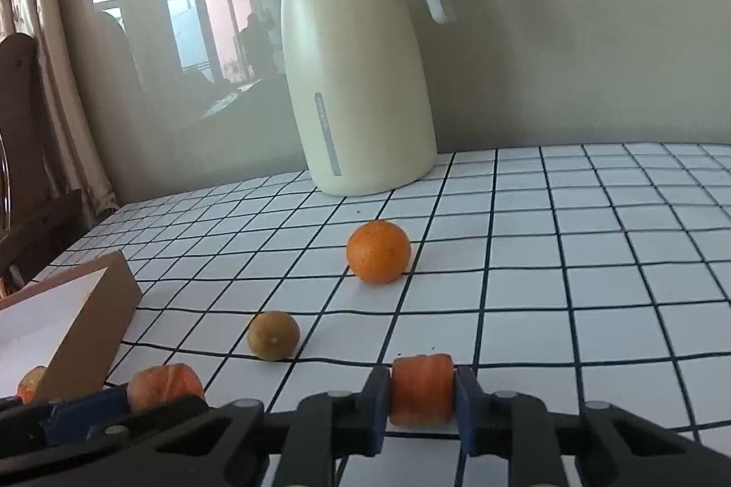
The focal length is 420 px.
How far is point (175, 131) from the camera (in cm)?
53.7
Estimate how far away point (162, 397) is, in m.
0.135
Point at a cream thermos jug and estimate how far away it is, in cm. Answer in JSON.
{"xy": [348, 38], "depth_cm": 31.2}
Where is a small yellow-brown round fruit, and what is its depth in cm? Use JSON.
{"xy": [273, 335], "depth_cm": 20.1}
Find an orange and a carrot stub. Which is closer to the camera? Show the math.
Orange: at (380, 246), depth ≈ 24.5 cm
Carrot stub: at (424, 378), depth ≈ 13.1 cm
Compare the depths: 13.1 < 24.5
Answer: carrot stub
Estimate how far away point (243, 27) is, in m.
0.439
